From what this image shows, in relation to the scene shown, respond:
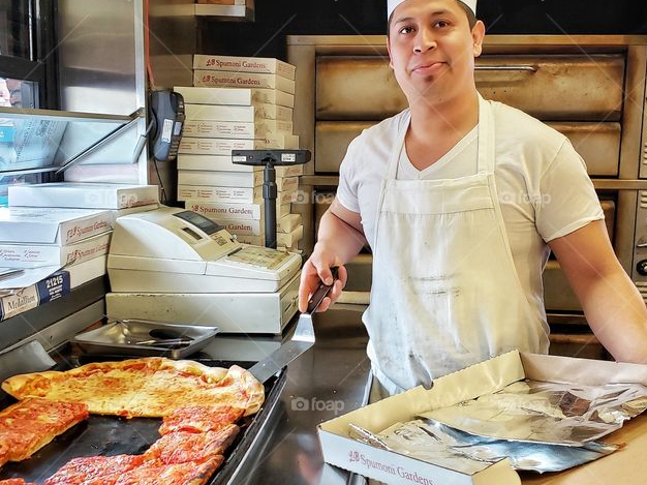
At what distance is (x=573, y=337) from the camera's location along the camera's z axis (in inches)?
129

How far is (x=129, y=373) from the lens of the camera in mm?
1807

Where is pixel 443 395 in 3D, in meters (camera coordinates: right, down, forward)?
(0.24, 0.31, 1.51)

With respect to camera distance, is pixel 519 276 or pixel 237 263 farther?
pixel 237 263

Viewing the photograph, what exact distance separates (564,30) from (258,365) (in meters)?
2.65

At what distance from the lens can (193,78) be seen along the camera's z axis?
3.04 m

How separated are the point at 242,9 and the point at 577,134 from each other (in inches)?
59.9

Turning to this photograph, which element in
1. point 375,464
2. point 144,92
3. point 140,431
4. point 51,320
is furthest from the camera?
point 144,92

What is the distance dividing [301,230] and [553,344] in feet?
3.99

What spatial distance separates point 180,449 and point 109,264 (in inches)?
42.7

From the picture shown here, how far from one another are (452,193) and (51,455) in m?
1.01

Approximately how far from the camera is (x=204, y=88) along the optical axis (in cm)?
279

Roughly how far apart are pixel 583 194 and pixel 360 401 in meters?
0.70

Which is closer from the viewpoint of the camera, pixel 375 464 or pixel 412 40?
pixel 375 464

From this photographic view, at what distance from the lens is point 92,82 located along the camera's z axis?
2.73 meters

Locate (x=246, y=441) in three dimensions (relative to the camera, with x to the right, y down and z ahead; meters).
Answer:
(-0.15, 0.38, 1.43)

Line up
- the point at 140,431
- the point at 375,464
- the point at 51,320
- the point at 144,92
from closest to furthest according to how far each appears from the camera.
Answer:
the point at 375,464 → the point at 140,431 → the point at 51,320 → the point at 144,92

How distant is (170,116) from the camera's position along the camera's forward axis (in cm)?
262

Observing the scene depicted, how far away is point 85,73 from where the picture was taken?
2740 mm

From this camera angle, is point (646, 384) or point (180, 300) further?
point (180, 300)

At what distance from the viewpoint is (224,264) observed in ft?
7.50

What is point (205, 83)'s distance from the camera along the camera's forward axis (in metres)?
3.00

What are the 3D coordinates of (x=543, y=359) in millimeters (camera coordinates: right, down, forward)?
(467, 249, 1611)
